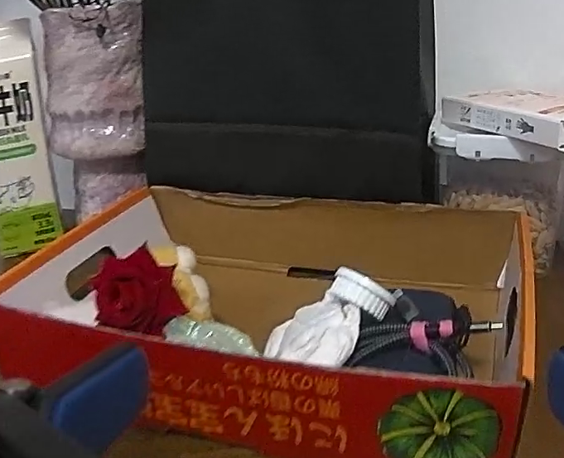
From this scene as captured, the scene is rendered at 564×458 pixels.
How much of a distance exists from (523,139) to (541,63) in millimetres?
143

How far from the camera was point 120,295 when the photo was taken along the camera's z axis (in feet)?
1.160

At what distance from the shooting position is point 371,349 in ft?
1.143

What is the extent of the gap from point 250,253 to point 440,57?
254mm

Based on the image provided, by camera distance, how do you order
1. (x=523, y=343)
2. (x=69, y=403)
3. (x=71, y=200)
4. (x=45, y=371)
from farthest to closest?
1. (x=71, y=200)
2. (x=45, y=371)
3. (x=523, y=343)
4. (x=69, y=403)

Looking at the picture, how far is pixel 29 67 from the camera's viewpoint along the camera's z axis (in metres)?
0.550

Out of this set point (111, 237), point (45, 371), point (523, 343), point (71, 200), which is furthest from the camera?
point (71, 200)

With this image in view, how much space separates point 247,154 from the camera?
0.529 m

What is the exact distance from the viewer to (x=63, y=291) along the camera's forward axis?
1.424 feet

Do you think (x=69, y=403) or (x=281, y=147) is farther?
(x=281, y=147)

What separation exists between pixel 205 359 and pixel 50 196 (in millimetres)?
369

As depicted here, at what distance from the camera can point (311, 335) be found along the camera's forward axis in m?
0.359

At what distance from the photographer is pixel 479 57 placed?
0.541 metres

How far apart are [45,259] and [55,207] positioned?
196 mm

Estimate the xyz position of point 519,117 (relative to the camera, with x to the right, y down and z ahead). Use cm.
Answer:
(17.4, -8.2, 42.6)

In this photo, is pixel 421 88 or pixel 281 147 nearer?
pixel 421 88

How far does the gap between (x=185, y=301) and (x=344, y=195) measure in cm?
18.0

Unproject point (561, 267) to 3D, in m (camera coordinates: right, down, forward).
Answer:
(0.246, 0.036, 0.505)

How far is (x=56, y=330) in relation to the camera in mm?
336

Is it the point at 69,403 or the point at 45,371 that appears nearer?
the point at 69,403

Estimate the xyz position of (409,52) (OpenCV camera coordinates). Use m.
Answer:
(0.095, -0.134, 0.447)

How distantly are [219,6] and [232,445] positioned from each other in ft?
1.146

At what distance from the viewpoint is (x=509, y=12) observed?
0.515 metres
